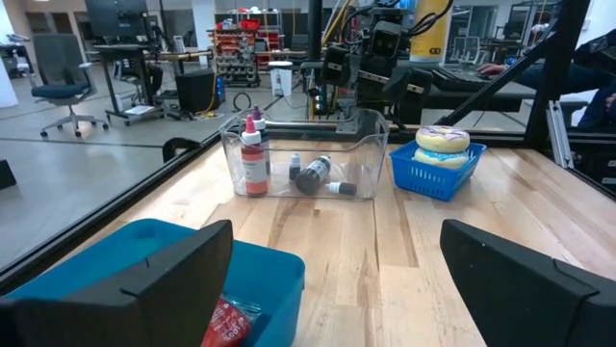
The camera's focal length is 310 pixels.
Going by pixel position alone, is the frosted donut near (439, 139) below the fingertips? No.
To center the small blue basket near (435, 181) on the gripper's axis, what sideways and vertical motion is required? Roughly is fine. To line the gripper up with the small blue basket near (435, 181) in its own frame, it should move 18cm right and 11cm down.
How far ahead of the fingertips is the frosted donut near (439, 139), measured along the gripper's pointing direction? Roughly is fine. Only counting the approach direction, the frosted donut near (439, 139) is forward of the fingertip plane by 37cm.
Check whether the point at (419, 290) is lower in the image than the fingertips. Yes.
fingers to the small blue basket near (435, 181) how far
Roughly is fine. The distance from the fingertips to the small blue basket near (435, 181) is 40cm.
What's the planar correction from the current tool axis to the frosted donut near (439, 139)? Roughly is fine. The in-plane displacement from the gripper axis to the frosted donut near (439, 139) amounts to 19cm right and 5cm down.
